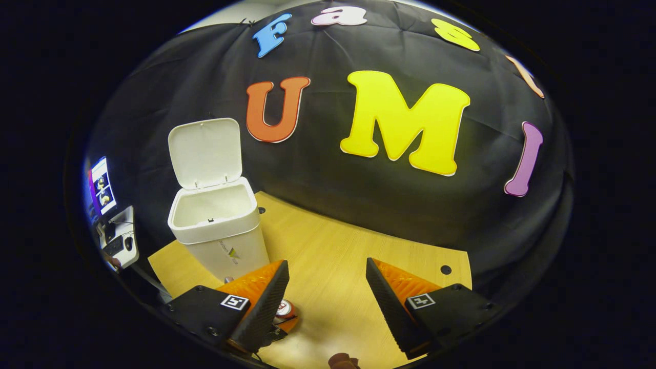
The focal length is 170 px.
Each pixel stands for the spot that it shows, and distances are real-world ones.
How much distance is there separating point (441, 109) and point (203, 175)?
675 mm

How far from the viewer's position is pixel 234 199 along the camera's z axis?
442 millimetres

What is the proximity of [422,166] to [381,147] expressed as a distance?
135 millimetres

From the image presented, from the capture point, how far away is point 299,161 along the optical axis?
0.603 meters

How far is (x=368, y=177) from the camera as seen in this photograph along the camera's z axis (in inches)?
20.10

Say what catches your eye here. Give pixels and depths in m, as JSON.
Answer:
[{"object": "white garbage bin", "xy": [218, 231], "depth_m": 0.251}]

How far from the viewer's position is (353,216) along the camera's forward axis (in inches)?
25.43

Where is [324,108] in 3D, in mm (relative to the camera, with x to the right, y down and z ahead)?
(-18, -300, 474)

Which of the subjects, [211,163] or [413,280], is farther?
[211,163]

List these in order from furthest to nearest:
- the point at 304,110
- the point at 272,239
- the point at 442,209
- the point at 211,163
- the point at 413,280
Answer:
1. the point at 272,239
2. the point at 304,110
3. the point at 442,209
4. the point at 211,163
5. the point at 413,280

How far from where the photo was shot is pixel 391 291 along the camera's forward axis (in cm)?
8.4

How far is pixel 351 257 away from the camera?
21.04 inches

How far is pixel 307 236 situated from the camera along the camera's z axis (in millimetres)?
609

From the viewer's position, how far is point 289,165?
2.078 feet

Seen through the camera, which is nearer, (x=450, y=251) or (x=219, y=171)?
(x=219, y=171)

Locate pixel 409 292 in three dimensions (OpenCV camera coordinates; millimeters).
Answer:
(52, 75, 78)

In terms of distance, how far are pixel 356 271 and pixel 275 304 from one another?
45.1 centimetres

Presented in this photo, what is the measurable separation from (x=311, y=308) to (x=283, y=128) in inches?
27.09
